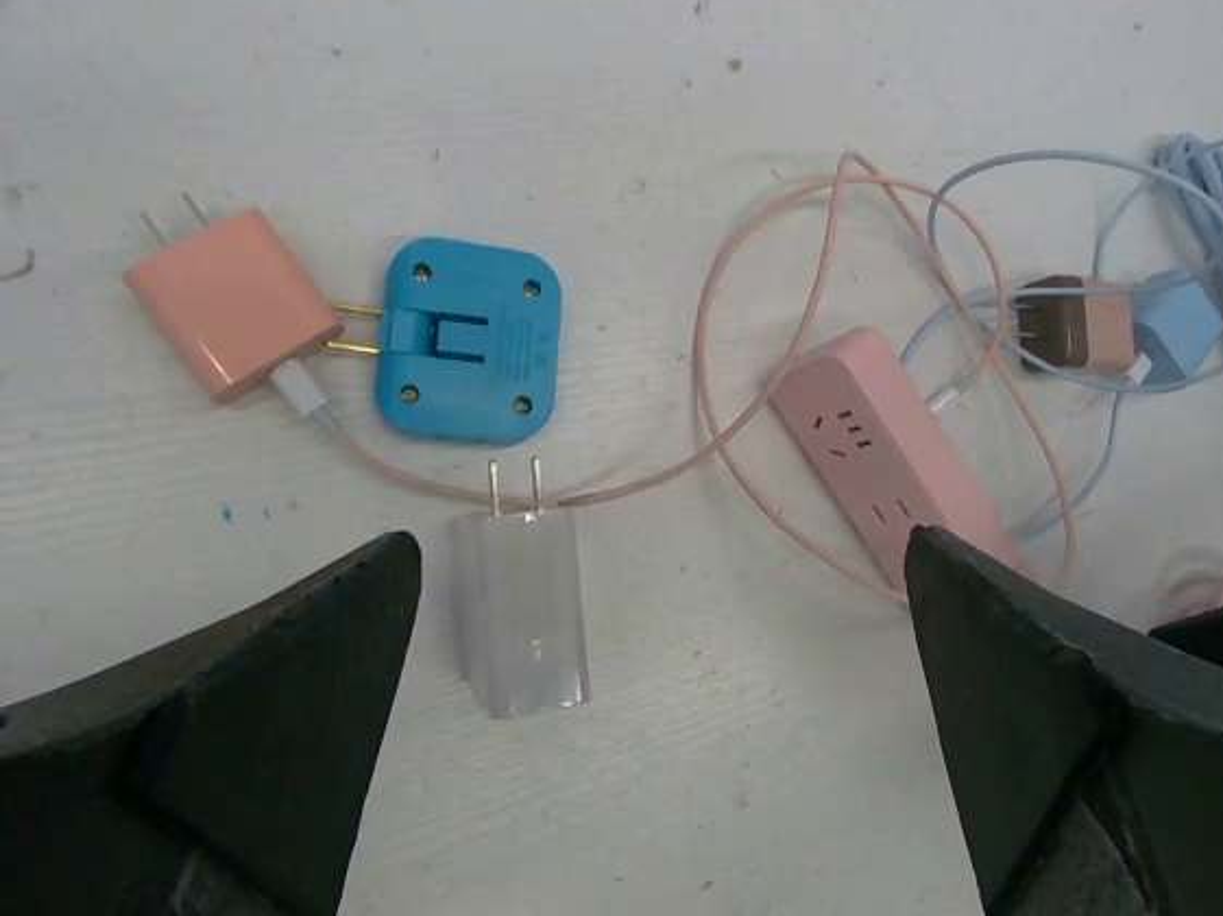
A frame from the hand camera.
Splitting the image with a vertical line between the blue adapter and the pink charger, is the pink charger in the left or right part?
left
Moving sideways, through which edge could the pink charger leave the frame only after the longer trip: left or right?
right
Which direction, right or left, is a sideways-moving arm going if it passes over the pink socket strip before the blue adapter?
left
Viewed in portrait after a clockwise quarter-turn, does the pink socket strip lie toward the bottom or top?
bottom
